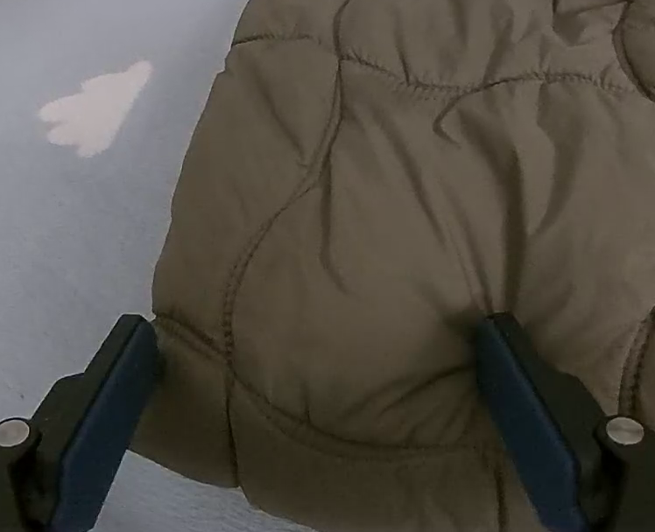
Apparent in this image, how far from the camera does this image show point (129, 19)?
14.17 inches

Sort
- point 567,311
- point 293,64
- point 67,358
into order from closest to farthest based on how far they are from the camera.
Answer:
point 567,311
point 293,64
point 67,358

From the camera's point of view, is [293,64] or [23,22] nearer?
[293,64]

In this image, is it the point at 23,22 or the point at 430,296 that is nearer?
the point at 430,296

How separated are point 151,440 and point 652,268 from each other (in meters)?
0.126

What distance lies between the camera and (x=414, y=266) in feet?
0.403

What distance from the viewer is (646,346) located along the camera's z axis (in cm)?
10.5

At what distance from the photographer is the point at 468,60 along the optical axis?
146 mm

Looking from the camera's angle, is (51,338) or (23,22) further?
(23,22)

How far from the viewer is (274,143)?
0.147 meters

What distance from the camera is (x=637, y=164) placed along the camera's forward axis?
119mm

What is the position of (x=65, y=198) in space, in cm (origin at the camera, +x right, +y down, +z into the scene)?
(-14.3, -3.3, 26.8)

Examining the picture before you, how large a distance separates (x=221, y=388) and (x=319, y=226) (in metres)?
0.045

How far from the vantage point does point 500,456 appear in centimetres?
10.5

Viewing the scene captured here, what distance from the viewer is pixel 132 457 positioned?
191 mm

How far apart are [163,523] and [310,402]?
76mm

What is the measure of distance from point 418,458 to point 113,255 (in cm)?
18.5

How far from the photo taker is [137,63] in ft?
1.067

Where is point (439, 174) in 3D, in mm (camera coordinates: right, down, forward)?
(28, -23, 132)

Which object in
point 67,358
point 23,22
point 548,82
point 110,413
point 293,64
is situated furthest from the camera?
point 23,22

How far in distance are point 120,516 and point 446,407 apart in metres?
0.139

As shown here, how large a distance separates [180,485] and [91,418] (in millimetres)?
86

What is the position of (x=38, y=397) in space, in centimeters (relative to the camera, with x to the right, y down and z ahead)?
(-12.4, 6.2, 20.7)
